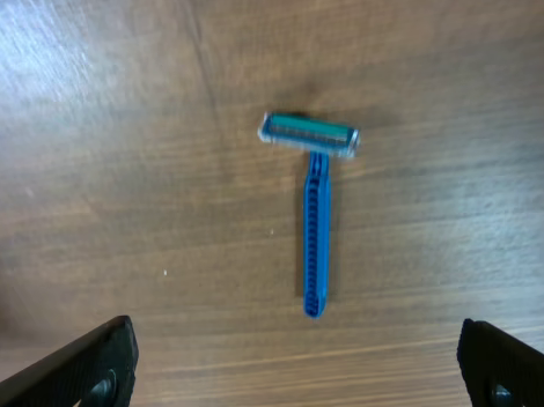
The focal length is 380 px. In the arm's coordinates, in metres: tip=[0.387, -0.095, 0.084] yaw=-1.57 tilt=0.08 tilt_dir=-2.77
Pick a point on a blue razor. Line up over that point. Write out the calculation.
Blue razor: pixel (329, 140)
Spot straight below the gripper: (302, 181)
Offset right in the image ~ 0.011 m
Offset up in the image ~ 0.022 m
Image right, in the arm's axes = (cos(yaw), sin(yaw)) = (cos(-1.57), sin(-1.57)) = (0.001, -1.000)
Image up, in the arm's axes = (-sin(yaw), cos(yaw)) = (1.000, 0.001)
Move = offset right * image right + offset up * image up = 0.011 * (0.001, -1.000) + 0.022 * (1.000, 0.001) = (0.022, -0.011) m
Target = tip + move = (0.387, -0.095) + (0.022, -0.011) = (0.409, -0.106) m
Length of the move = sqrt(0.022**2 + (-0.011)**2) = 0.025 m
Lined up before the move (within 0.02 m)? 0.025 >= 0.02, so no
